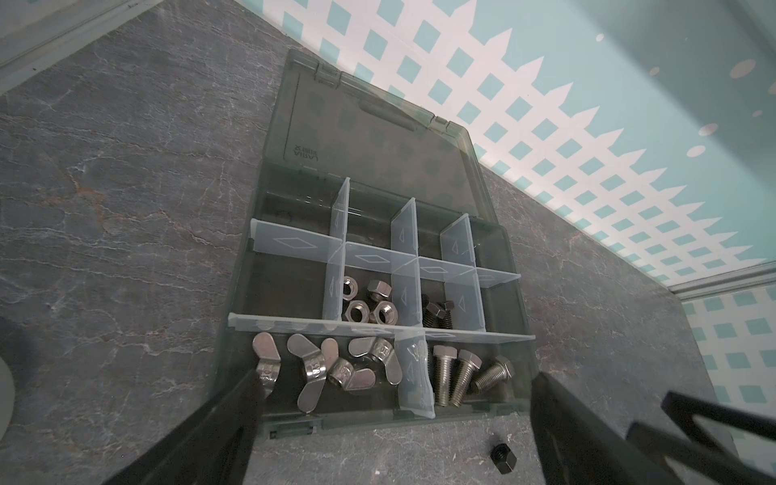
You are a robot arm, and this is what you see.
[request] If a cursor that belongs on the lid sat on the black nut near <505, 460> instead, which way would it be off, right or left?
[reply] right
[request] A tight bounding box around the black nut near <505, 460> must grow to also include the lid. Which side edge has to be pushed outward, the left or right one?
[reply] left
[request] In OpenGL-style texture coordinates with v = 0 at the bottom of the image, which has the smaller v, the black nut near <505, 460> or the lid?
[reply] the black nut
